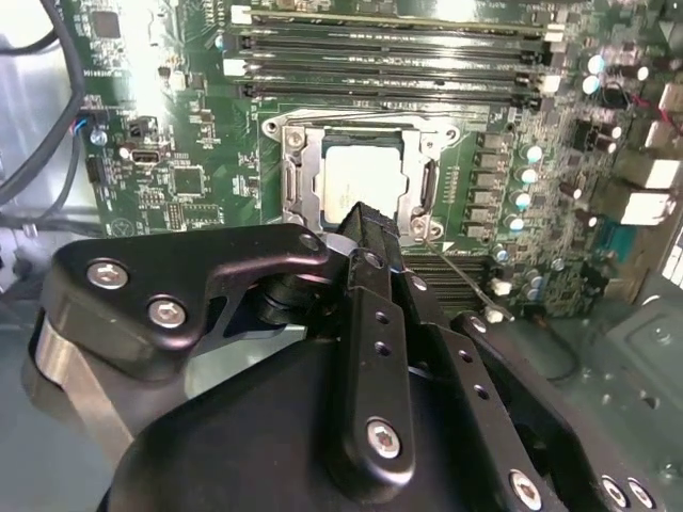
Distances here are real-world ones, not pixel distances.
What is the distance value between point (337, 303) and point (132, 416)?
0.061 meters

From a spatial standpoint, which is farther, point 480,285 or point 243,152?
point 480,285

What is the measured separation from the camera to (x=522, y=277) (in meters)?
0.273

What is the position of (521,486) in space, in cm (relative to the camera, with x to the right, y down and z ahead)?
(2.8, 3.7, 6.5)

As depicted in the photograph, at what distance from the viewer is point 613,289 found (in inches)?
9.82

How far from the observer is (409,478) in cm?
6.1

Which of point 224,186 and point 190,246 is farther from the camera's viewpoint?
point 224,186

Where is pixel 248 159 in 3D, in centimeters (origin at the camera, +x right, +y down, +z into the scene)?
(-5.0, -5.0, 22.8)

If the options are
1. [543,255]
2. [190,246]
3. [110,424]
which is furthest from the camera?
[543,255]

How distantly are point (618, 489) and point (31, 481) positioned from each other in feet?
0.679

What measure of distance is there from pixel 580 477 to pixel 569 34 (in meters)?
0.210

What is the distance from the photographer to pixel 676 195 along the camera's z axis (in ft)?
0.721

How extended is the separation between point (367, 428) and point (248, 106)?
19.0 cm

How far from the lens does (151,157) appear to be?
0.213 m

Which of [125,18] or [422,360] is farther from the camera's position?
[125,18]

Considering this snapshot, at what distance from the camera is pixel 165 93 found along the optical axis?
0.692ft

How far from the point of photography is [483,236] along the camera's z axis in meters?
0.256

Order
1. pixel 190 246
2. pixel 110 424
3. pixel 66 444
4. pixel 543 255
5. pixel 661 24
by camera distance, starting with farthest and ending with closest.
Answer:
pixel 543 255 → pixel 661 24 → pixel 66 444 → pixel 190 246 → pixel 110 424

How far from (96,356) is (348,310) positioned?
0.050m

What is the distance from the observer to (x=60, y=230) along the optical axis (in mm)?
257

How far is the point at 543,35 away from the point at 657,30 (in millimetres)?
70

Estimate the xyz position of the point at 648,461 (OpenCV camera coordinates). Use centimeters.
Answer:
(13.7, 9.3, 18.6)

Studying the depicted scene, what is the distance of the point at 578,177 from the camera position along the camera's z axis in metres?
0.243
